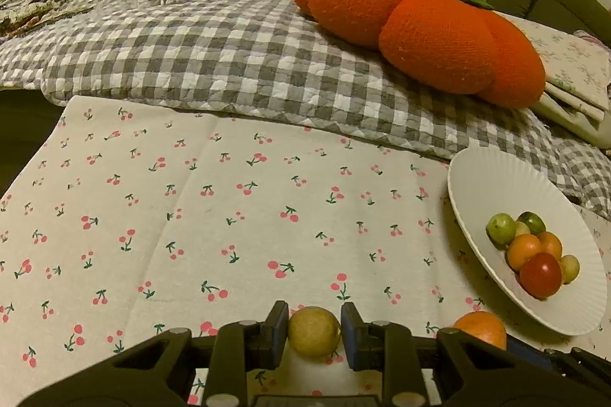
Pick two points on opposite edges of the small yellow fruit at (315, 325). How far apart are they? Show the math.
True span: about 2.8 cm
Edges: (310, 360), (319, 306)
Span in pixels = sqrt((319 - 310)^2 + (360 - 306)^2) = 55 px
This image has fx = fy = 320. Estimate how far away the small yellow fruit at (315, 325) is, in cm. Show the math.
Depth = focal length * true span / span in pixels = 320 * 2.8 / 55 = 16.3 cm
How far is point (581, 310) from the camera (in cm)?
20.2
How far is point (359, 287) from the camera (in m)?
0.210
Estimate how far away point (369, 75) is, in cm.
29.8
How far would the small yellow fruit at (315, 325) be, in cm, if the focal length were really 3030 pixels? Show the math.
Depth = focal length * true span / span in pixels = 3030 * 2.8 / 55 = 154.3 cm
